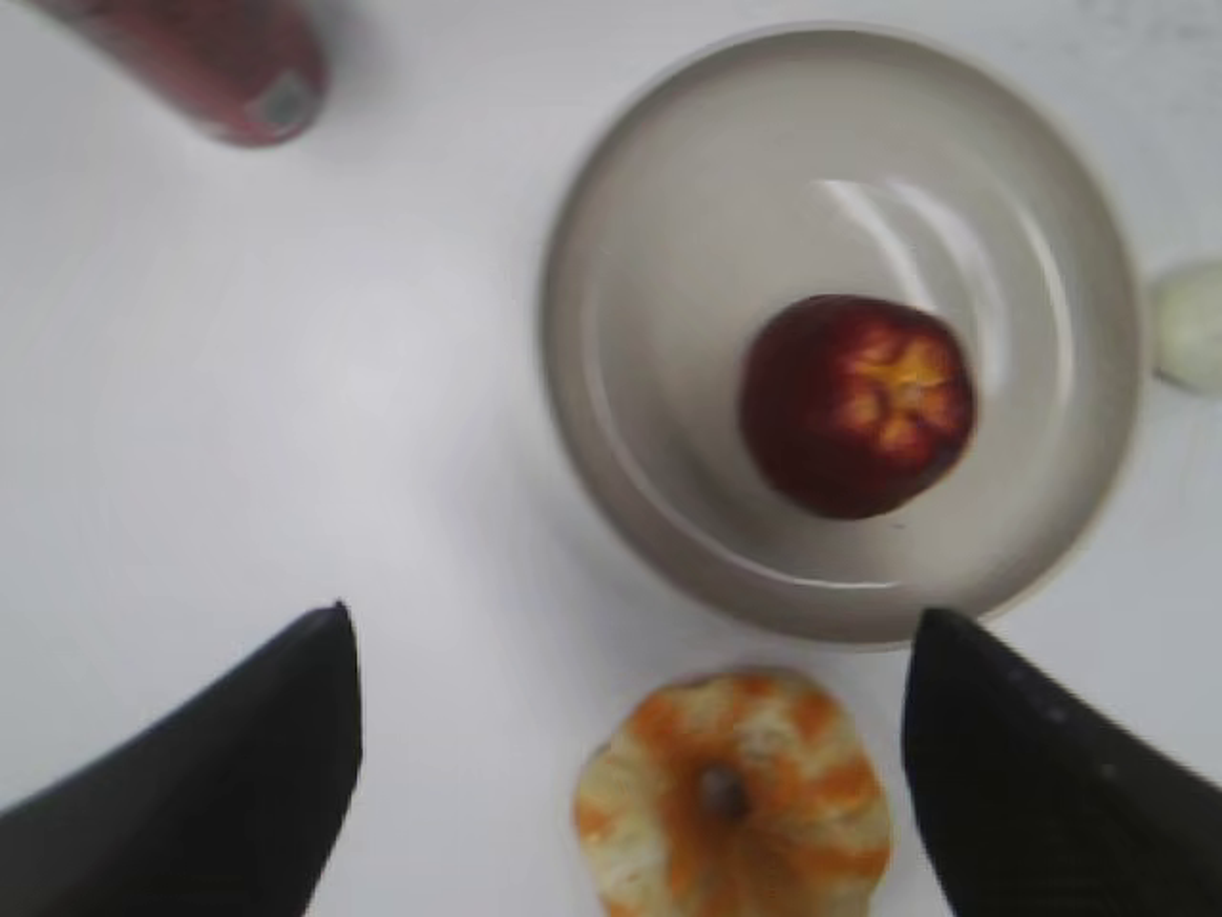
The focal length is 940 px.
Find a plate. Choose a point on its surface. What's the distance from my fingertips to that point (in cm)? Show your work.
Where the fingertips would meet: pixel (632, 704), depth ≈ 12.0 cm
Plate: pixel (631, 289), depth ≈ 34.9 cm
Ahead = object depth - fingertip depth = 34.9 - 12.0 = 22.9 cm
Right of the fingertips ≈ 0.5 cm
Down from the fingertips ≈ -8.7 cm
Total distance = √(ahead² + right² + down²) = √(22.9² + 0.5² + (-8.7)²) = 24.5 cm
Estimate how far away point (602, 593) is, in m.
0.36
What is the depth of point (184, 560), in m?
0.34
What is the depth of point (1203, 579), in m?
0.39
